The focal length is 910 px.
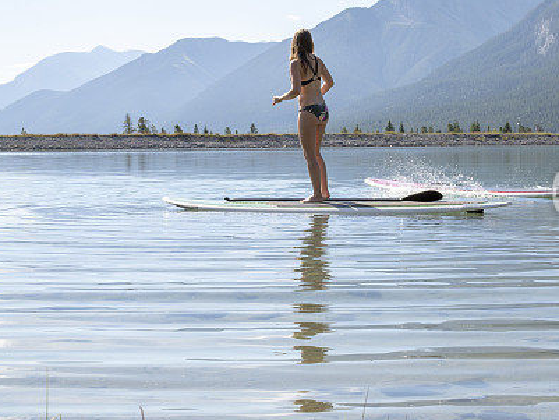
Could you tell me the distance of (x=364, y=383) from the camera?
4.77 meters

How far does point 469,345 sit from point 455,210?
9487 mm

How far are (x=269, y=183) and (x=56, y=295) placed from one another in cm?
1650

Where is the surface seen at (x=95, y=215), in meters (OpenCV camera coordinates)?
(-3.09, 0.09, 15.46)

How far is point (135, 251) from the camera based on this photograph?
1065cm

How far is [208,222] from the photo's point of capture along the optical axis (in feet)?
46.7

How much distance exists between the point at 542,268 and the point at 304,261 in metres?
2.42

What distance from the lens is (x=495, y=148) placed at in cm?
6808

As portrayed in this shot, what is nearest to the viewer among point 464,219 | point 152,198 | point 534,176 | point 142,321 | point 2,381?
point 2,381

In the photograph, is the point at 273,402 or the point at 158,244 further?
the point at 158,244

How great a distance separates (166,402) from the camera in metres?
4.48

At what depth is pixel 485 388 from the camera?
461 centimetres

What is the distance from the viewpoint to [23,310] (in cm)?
708

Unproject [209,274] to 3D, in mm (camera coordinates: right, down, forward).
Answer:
(-669, 617, 8840)

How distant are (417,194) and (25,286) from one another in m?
8.80

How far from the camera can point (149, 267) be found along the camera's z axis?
9365 mm

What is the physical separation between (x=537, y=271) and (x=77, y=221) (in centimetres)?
806

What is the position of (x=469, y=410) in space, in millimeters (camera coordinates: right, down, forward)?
(876, 927, 4224)

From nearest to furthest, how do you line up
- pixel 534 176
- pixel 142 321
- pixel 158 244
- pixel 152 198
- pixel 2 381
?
pixel 2 381
pixel 142 321
pixel 158 244
pixel 152 198
pixel 534 176

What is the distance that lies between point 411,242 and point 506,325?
509cm

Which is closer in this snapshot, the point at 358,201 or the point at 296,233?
the point at 296,233

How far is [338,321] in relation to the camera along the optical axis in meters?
6.45

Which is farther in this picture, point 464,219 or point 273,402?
point 464,219
